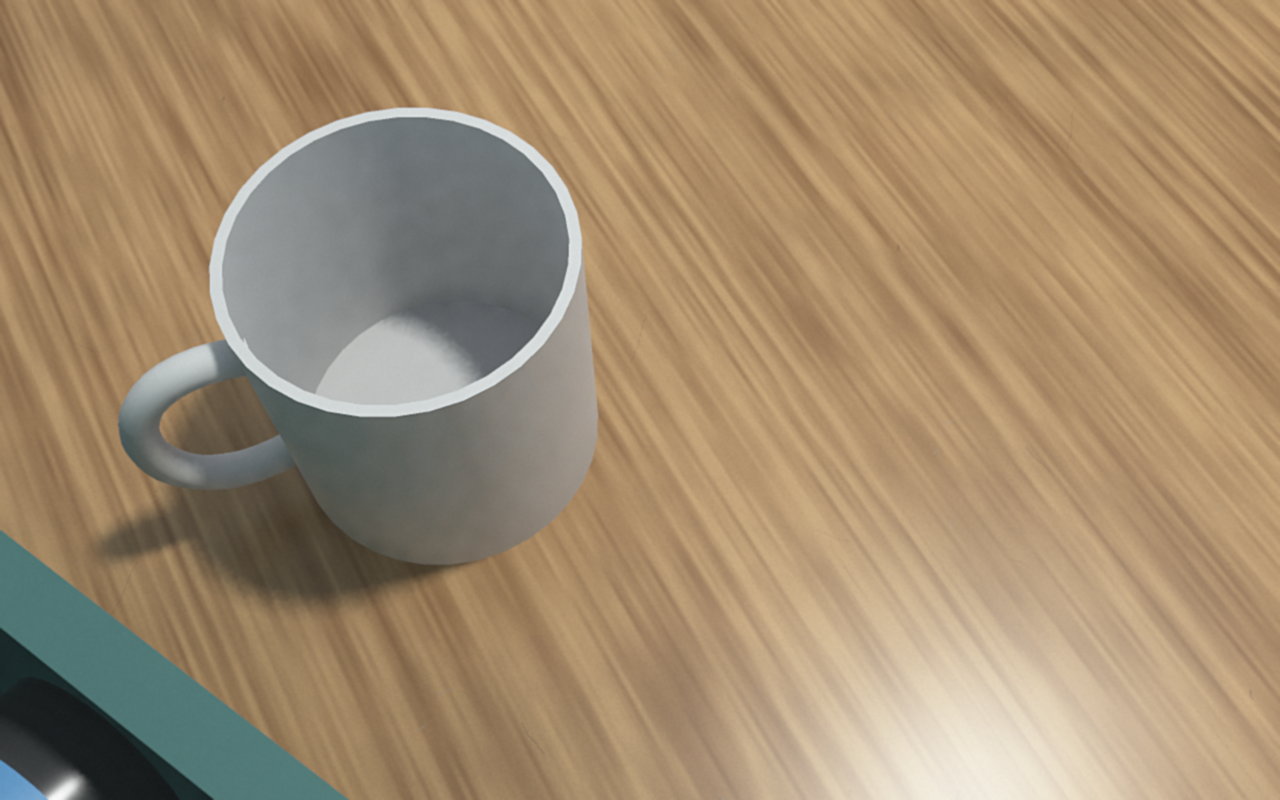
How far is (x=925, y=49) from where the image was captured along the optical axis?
1.571 ft

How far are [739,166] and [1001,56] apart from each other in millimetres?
106

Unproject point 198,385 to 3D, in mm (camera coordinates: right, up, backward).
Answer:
(-109, 4, -330)

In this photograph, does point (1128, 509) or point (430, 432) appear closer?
point (430, 432)

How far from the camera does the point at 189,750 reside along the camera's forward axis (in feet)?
0.639

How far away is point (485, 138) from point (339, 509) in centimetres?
11.0

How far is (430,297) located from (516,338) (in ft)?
0.101

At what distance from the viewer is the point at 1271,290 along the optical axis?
16.89 inches

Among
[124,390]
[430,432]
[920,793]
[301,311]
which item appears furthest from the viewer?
[124,390]

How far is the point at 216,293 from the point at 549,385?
0.083 metres

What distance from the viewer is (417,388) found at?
41.2cm

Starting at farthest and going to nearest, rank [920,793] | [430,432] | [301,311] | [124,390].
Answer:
[124,390], [301,311], [920,793], [430,432]

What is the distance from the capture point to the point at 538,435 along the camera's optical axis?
0.347m

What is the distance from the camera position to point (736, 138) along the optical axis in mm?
461

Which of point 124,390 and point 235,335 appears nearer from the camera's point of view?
point 235,335

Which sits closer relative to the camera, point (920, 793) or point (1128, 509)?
point (920, 793)

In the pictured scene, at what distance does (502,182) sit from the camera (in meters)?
0.362

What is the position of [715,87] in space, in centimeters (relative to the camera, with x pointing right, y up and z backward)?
(2.7, 11.0, -47.2)

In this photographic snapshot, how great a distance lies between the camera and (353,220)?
37.8cm

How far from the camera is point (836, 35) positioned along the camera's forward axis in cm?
48.3

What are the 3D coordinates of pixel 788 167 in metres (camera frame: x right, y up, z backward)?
(0.050, 0.079, -0.455)

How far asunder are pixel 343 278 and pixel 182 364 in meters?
0.077

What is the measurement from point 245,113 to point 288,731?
0.726 feet
